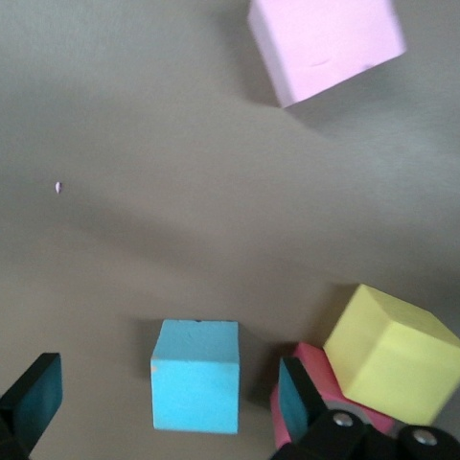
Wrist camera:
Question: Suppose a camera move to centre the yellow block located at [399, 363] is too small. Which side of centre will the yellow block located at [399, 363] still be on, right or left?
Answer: Right

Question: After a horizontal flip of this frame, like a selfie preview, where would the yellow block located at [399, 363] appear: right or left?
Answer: Left

